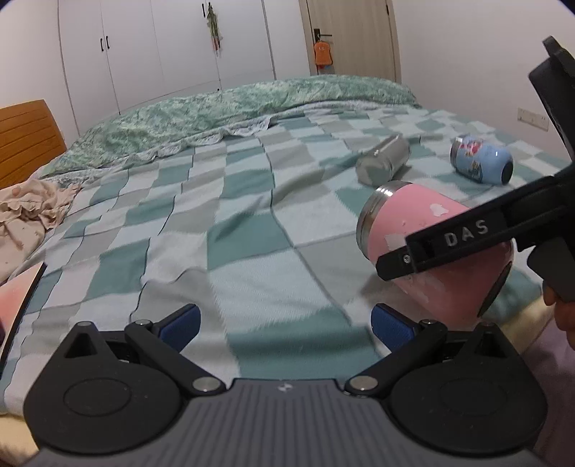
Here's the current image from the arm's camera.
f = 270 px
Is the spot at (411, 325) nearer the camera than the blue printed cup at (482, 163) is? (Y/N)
Y
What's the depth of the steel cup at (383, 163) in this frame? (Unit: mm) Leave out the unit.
386
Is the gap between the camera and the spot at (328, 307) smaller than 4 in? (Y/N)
N
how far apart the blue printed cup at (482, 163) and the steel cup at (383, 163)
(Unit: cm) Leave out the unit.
18.4
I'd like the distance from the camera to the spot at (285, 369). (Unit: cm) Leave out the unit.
17.8
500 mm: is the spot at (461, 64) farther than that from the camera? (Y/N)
Y
